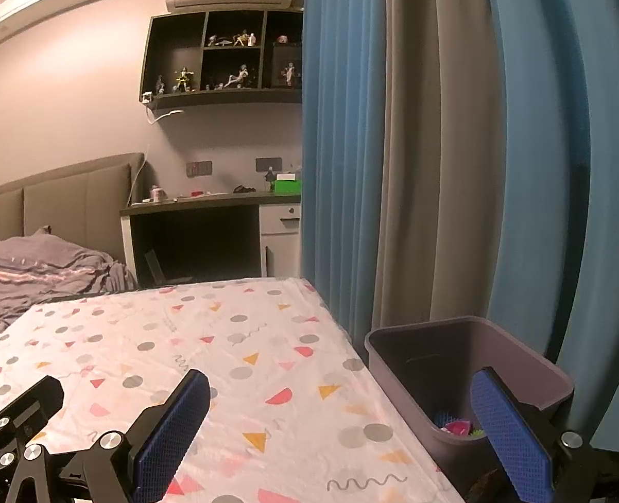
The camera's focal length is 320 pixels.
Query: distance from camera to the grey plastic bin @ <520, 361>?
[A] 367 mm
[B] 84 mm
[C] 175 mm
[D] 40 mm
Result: [A]
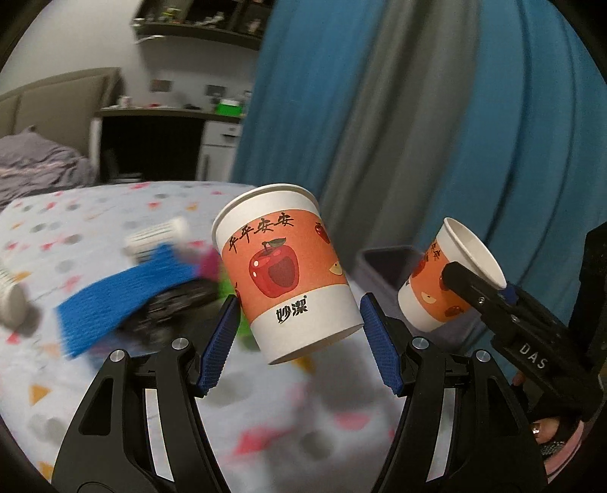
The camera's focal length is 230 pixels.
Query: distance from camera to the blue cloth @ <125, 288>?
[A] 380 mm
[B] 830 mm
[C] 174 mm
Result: [C]
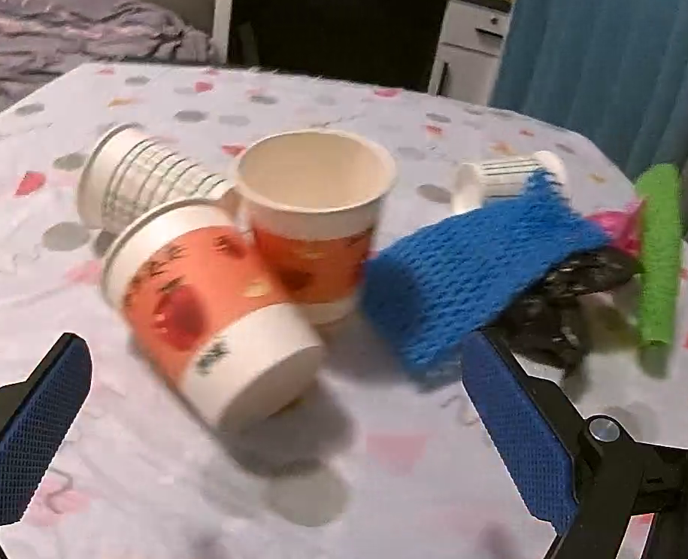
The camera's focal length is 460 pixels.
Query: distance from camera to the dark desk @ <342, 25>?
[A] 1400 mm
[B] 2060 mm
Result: [A]
